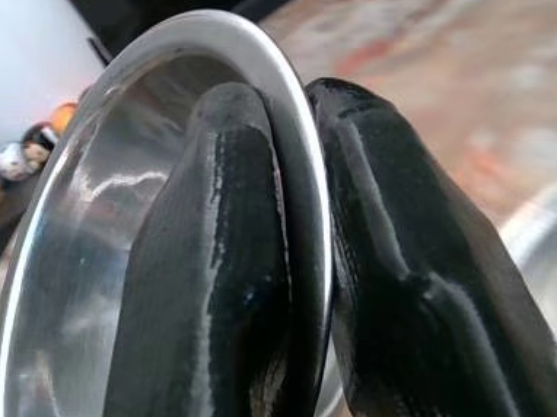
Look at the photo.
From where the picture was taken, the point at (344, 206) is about 2.7 in away.
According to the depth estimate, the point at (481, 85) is 13.8 in from the camera.
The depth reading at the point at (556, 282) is 7.1 in.
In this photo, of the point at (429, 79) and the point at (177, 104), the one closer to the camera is the point at (177, 104).
